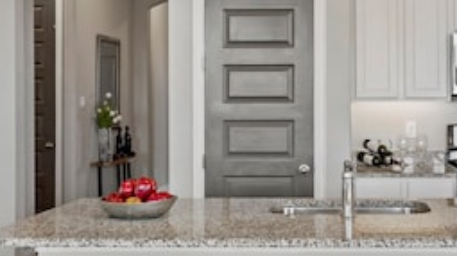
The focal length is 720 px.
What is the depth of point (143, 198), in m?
2.662
